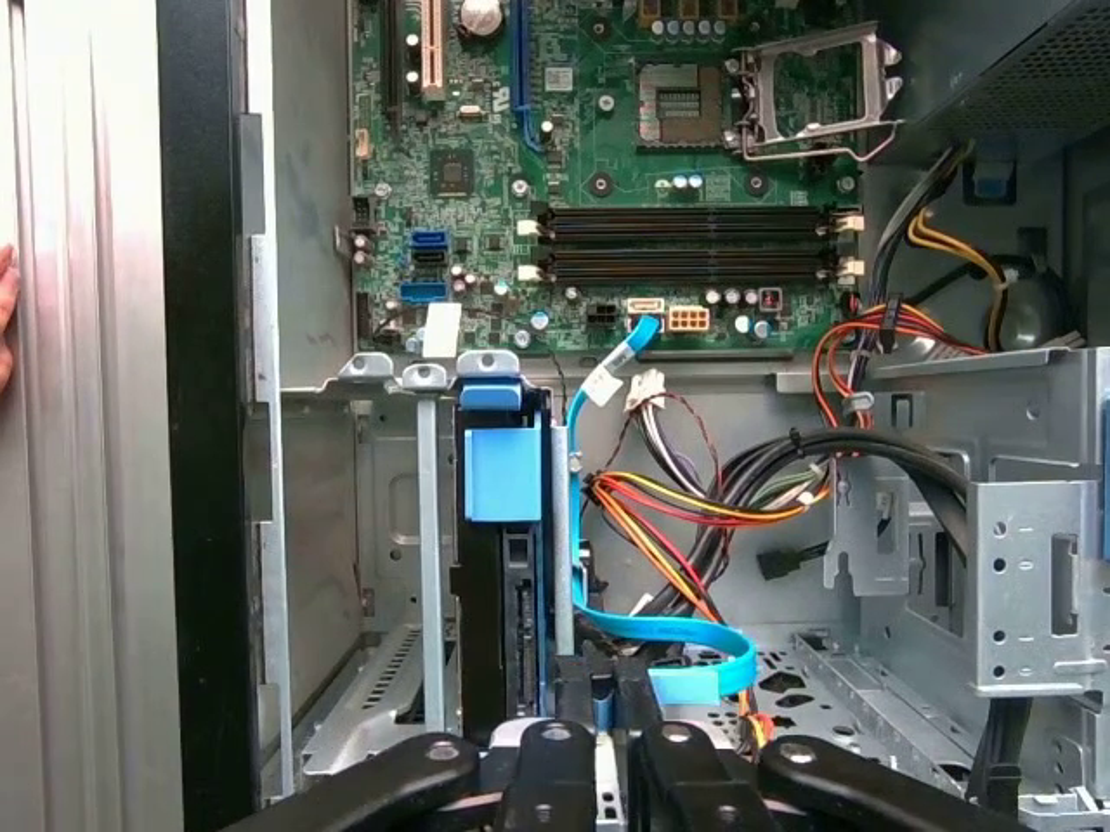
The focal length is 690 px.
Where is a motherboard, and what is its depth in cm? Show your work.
Position in the image: (557, 181)
Edge pixels: (352, 178), (857, 178)
Size in pixels = 857 - 352 = 505 px
Physical size ≈ 24.3 cm
Depth = focal length * physical size / size in pixels = 690 * 24.3 / 505 = 33.2 cm
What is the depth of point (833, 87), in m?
0.32
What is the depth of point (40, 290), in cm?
34.4
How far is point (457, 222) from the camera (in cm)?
32.8
